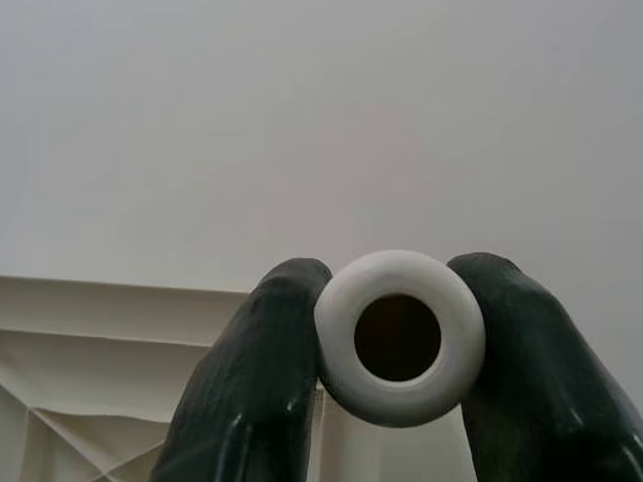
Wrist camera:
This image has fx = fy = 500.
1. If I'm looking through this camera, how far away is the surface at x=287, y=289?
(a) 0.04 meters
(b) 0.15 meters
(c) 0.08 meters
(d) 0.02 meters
(c)
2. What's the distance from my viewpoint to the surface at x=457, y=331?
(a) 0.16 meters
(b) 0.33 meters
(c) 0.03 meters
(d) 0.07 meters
(d)
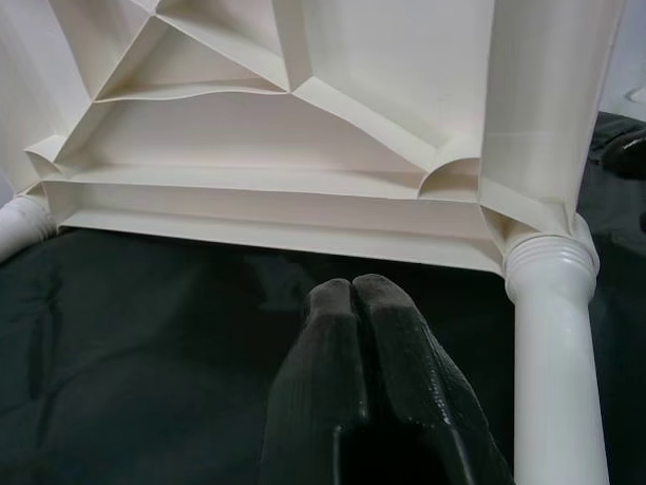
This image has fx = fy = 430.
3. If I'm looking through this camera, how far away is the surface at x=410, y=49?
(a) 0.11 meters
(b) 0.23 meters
(b)
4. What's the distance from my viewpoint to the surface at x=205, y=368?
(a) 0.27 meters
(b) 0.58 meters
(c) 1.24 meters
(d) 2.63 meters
(a)
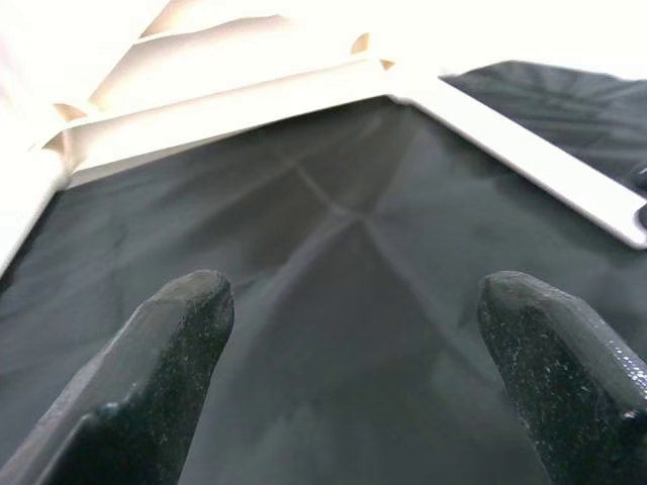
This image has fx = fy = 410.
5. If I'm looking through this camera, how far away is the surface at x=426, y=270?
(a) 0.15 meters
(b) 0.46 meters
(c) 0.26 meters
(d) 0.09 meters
(c)
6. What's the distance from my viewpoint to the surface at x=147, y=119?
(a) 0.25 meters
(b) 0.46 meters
(b)
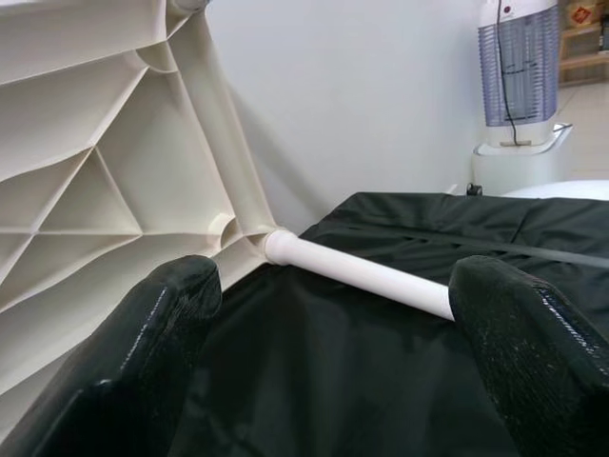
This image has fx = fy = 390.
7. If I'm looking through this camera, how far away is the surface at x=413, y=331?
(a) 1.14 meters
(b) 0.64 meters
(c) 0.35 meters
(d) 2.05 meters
(c)
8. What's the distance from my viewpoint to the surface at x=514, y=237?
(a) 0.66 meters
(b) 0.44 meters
(b)
